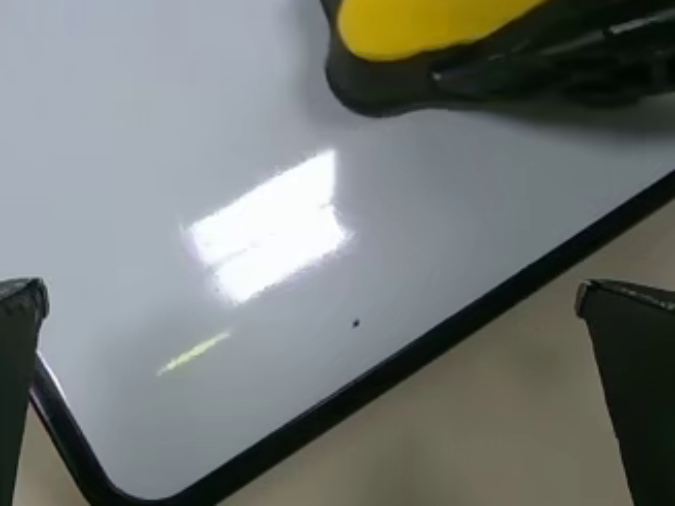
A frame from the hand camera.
**Question:** Camera-to-spot at 477,488 range? (Unit: cm) Number only.
**Answer:** 14.1

**Question:** how far away is the spot at 147,191 from the camera in this shot
(Unit: cm) Number only.
**Answer:** 14.8

**Question:** For the spot at 207,471 and the spot at 178,27, whose distance to the camera is larger?
**Answer:** spot at 178,27

**Question:** If I'm looking through this camera, how far away is the spot at 100,360? (Unit: cm) Number only.
**Answer:** 13.7

**Question:** does the camera sit more than 6 cm from the spot at 638,83
Yes or no?
**Answer:** Yes

**Question:** Less than 10 cm from the camera: is that where the spot at 543,281 is? Yes or no?
**Answer:** No

**Question:** From the spot at 147,191, how far is the spot at 638,83? (Unit: cm) Number only.
**Answer:** 9.0

